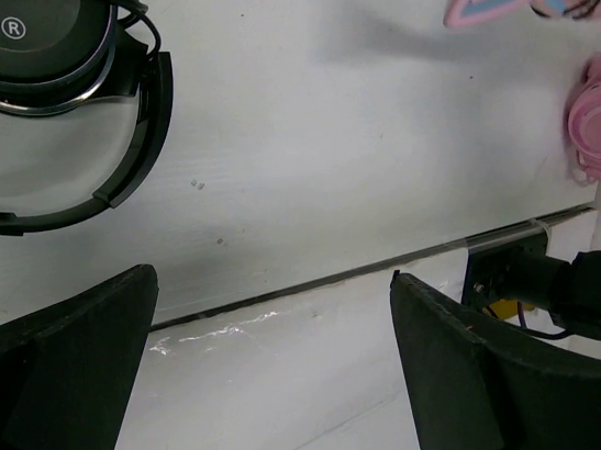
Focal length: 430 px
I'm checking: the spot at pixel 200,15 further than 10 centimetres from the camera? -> Yes.
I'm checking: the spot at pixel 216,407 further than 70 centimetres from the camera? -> No.
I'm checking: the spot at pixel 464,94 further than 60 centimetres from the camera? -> No.
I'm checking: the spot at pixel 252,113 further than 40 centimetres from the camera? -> No.
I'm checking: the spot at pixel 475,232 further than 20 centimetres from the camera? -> Yes.
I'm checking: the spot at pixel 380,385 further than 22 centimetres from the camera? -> Yes.
